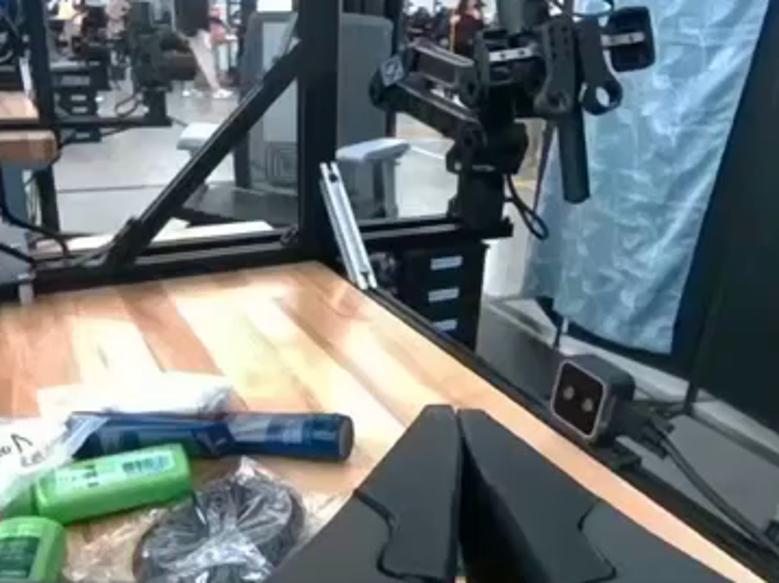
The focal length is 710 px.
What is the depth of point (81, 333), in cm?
61.0
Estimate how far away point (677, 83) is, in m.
2.464
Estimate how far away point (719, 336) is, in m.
2.472
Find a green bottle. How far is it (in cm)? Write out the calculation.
Position in the image: (131, 479)
Endpoints: (90, 459), (102, 514)
Apparent span = √((102 - 90)² + (514 - 459)²) = 56 px
Real span ≈ 3.2 cm
Depth = focal length × real span / apparent span = 710 × 3.2 / 56 = 40.6 cm
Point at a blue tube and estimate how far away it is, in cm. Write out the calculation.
Position in the image: (305, 436)
Endpoints: (88, 437), (353, 437)
Apparent span = 353 - 88 = 265 px
Real span ≈ 15.9 cm
Depth = focal length × real span / apparent span = 710 × 15.9 / 265 = 42.6 cm
